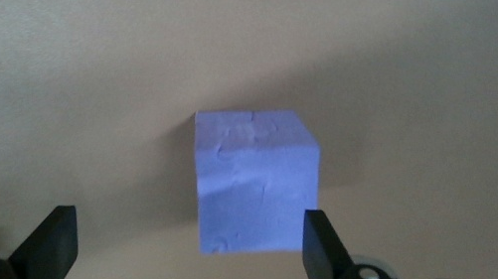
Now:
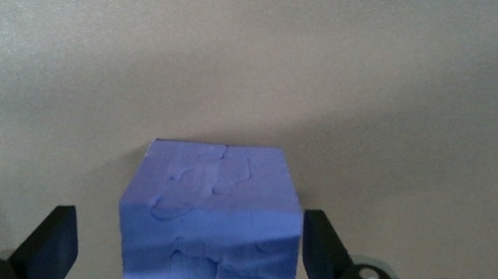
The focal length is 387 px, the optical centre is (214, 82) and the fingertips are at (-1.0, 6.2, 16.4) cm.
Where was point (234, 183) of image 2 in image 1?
[267, 133]
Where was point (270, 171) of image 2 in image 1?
[290, 124]
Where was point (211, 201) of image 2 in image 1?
[256, 144]
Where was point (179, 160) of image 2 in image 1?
[222, 123]
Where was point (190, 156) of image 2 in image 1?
[229, 120]
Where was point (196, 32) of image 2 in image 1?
[213, 11]
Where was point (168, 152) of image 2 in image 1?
[212, 119]
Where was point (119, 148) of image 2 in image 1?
[169, 121]
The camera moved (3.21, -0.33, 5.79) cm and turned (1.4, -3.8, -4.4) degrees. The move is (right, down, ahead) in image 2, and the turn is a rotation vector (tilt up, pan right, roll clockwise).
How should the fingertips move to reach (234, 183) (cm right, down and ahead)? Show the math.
Same point in image 1: (267, 133)
Lens distortion: small
Corrected for the turn = (267, 133) rotated by (-1.4, 3.8, 4.4) degrees = (289, 148)
Disparity in x = 289 - 234 = 55 px
Pixels from centre = 289 - 214 = 75 px
Depth = (focal length * move right - pixels from centre * move ahead) / disparity = (387 * 3.21 - 75 * 5.79) / 55 = (1242.27 - 434.25) / 55 = 808.02 / 55 = 14.7 cm
Right of the camera = (x - centre x) * depth / focal length = (234 - 214) * 14.7 / 387 = 0.8 cm
Down from the camera = (y - centre y) * depth / focal length = (183 - 82) * 14.7 / 387 = 3.8 cm
From the fingertips = (right, down, depth) - fingertips = (0.8, 3.8, 14.7) - (-1.0, 6.2, 16.4) = (1.8, -2.4, -1.7) cm
Is that point where the fingertips would close? no
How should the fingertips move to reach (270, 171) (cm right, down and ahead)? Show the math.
Same point in image 1: (290, 124)
Lens distortion: small
Corrected for the turn = (290, 124) rotated by (-1.4, 3.8, 4.4) degrees = (313, 141)
Disparity in x = 313 - 270 = 43 px
Pixels from centre = 313 - 214 = 99 px
Depth = (focal length * move right - pixels from centre * move ahead) / disparity = (387 * 3.21 - 99 * 5.79) / 43 = (1242.27 - 573.21) / 43 = 669.06 / 43 = 15.6 cm
Right of the camera = (x - centre x) * depth / focal length = (270 - 214) * 15.6 / 387 = 2.3 cm
Down from the camera = (y - centre y) * depth / focal length = (171 - 82) * 15.6 / 387 = 3.6 cm
From the fingertips = (right, down, depth) - fingertips = (2.3, 3.6, 15.6) - (-1.0, 6.2, 16.4) = (3.3, -2.6, -0.8) cm
Is that point where the fingertips would close? no
